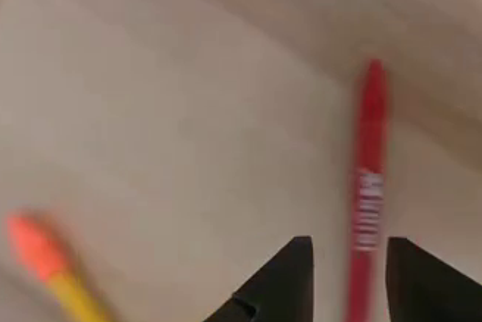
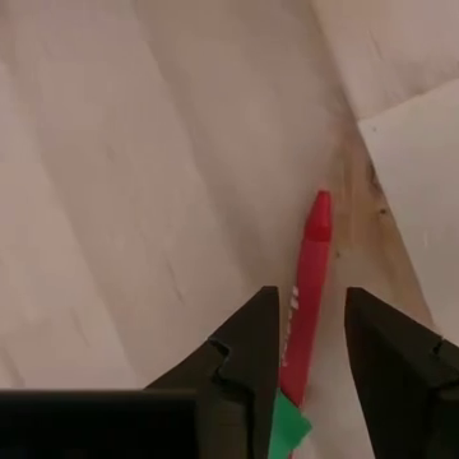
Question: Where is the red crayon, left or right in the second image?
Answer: right

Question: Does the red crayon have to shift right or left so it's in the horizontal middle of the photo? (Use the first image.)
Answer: left

